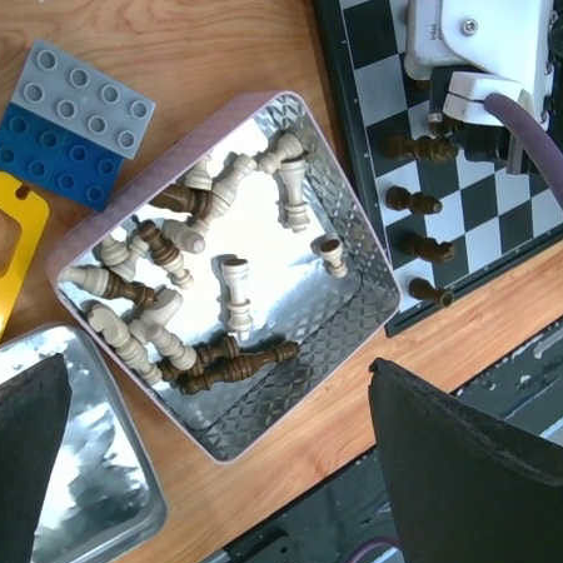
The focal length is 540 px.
Query: Is the target, the metal tin at (384, 294), left or right of where the fingers are?
Result: right
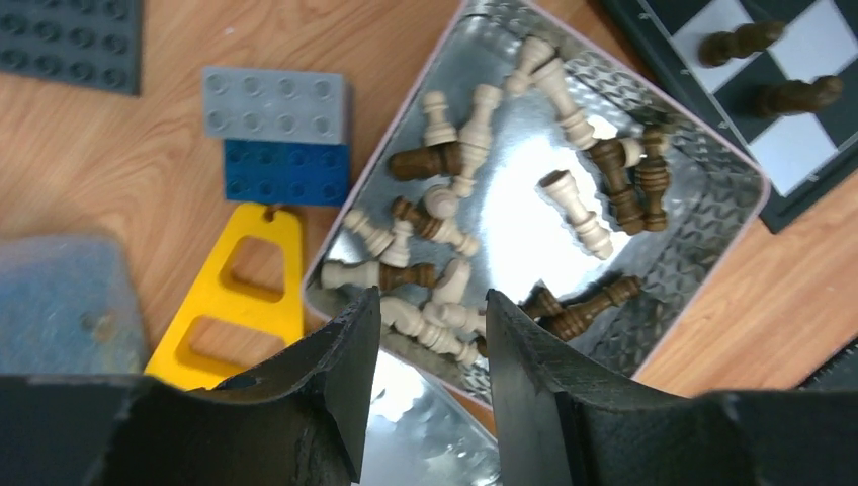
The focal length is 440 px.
Query: Is the target, the blue brick at (286, 172), left or right of where the fingers are?
Result: left
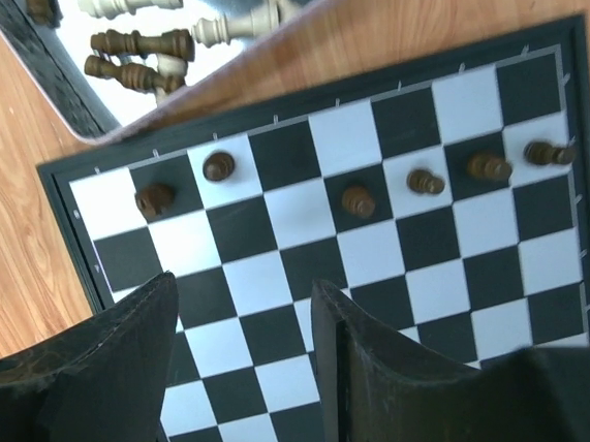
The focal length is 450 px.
Query: Is the target, the board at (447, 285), left or right of where the fingers are?
Result: right
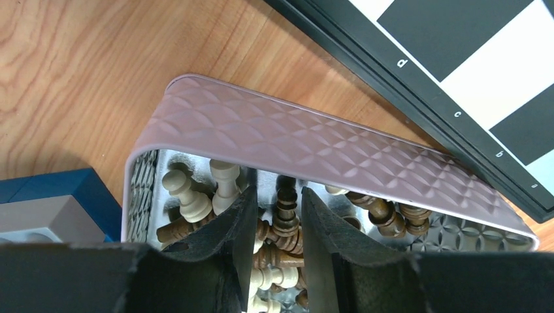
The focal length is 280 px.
Query: Is the target, the tin at (313, 147), left or right of where the fingers are?
Result: right
